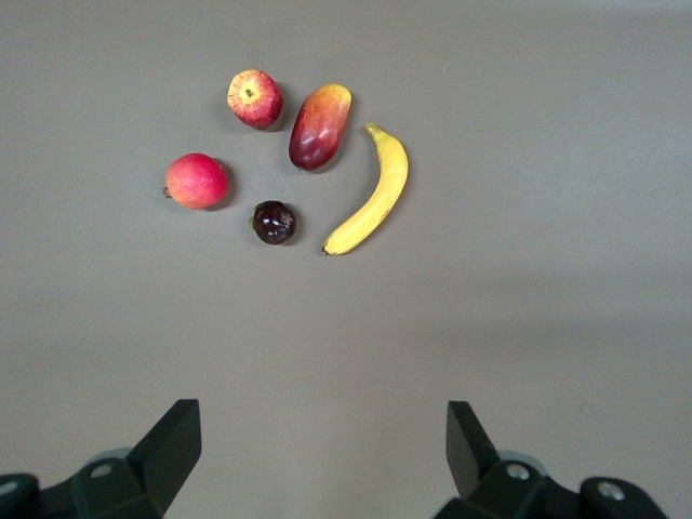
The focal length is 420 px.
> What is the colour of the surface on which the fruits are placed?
Plain grey
> distance the point at 613,415 and the apple near 256,97
Give it in millimetres.
675 mm
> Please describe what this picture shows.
The picture shows several fruits, including a banana, grouped on a plain surface, with two dark gripper parts visible at the bottom edge.
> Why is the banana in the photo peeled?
The banana is not peeled; its skin is intact.
> Does the gap between the lens and the point at 71,122 exceed 370 mm? Write 1 for yes and 0 for no.
1
> How far is the banana near 387,189 from the point at 71,122 (millimetres)?
478 mm
